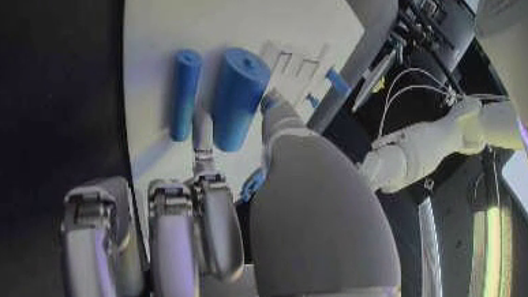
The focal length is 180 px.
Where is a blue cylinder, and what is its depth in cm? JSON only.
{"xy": [242, 81], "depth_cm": 10.6}
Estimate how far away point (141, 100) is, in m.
0.10
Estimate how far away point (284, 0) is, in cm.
11.6
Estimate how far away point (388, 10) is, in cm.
30.9
